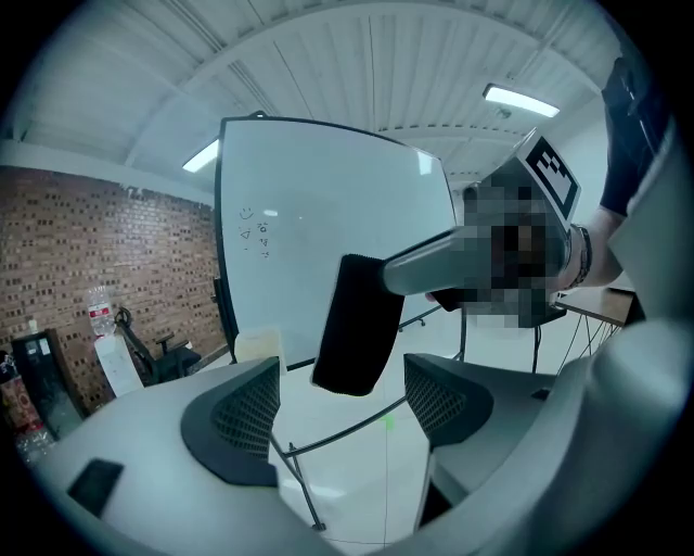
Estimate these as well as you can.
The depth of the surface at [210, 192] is 87 inches.
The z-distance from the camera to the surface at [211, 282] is 87 inches.
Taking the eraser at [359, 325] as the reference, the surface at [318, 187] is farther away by 15 inches.
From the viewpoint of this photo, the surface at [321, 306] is 20 inches away.
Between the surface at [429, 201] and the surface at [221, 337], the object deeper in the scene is the surface at [221, 337].
